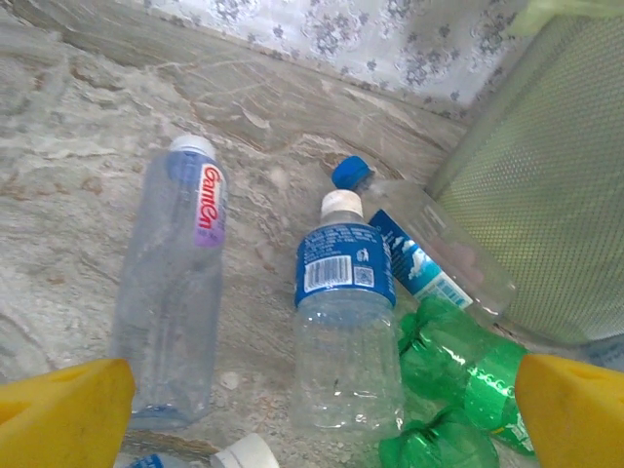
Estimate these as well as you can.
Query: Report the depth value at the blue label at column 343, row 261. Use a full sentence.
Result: From the look of it, the blue label at column 343, row 261 is 22.5 centimeters from the camera.
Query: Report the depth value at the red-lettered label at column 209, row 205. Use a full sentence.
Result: From the look of it, the red-lettered label at column 209, row 205 is 22.9 centimeters from the camera.
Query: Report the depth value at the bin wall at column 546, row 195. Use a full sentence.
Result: From the look of it, the bin wall at column 546, row 195 is 23.5 centimeters from the camera.
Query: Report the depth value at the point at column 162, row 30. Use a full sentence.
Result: From the look of it, the point at column 162, row 30 is 39.0 centimeters from the camera.
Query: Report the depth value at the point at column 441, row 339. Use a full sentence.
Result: From the look of it, the point at column 441, row 339 is 23.2 centimeters from the camera.
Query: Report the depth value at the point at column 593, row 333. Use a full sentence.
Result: From the look of it, the point at column 593, row 333 is 29.9 centimeters from the camera.
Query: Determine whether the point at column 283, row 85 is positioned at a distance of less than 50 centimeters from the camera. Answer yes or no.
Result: yes
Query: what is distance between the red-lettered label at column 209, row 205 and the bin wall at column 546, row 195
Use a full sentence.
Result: A straight line from the red-lettered label at column 209, row 205 to the bin wall at column 546, row 195 would be 20.7 centimeters long.
